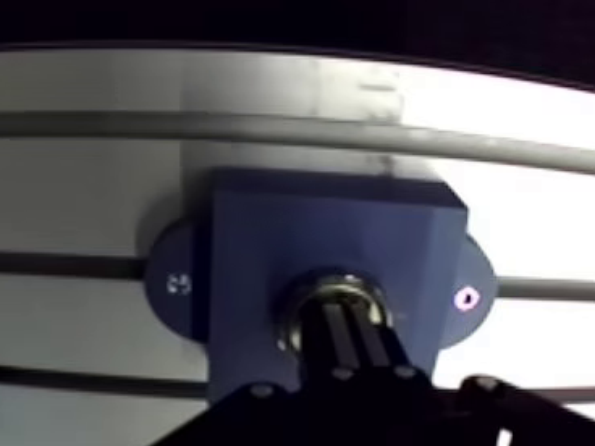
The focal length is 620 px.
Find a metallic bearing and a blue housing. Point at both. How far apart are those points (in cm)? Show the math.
Metallic bearing: pixel (333, 286), depth ≈ 17.7 cm
Blue housing: pixel (248, 235), depth ≈ 17.5 cm
Offset in the image plane ≈ 2.9 cm
Depth offset = 17.7 − 17.5 = 0.2 cm
Straight-line distance = √(offset in the image plane² + depth offset²) = √(2.9² + 0.2²) = 2.9 cm
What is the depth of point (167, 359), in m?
0.226
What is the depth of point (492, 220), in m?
0.197
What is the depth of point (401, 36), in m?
0.176
